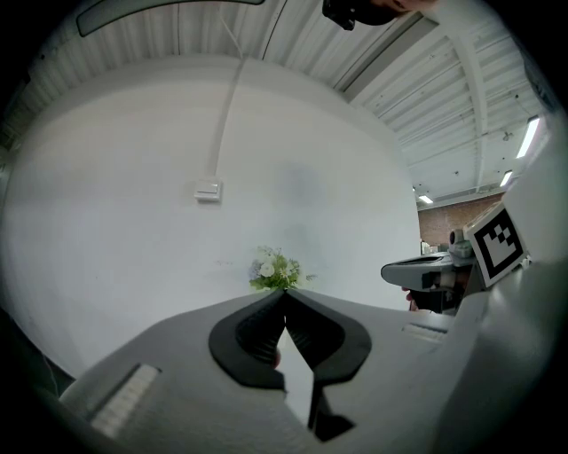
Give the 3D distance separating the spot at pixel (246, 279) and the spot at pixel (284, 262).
199mm
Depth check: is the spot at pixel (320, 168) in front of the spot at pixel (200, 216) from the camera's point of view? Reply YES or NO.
NO
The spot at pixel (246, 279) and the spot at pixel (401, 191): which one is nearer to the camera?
the spot at pixel (246, 279)
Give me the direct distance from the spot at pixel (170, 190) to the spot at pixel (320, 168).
692mm
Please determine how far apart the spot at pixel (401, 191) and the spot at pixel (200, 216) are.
1614mm
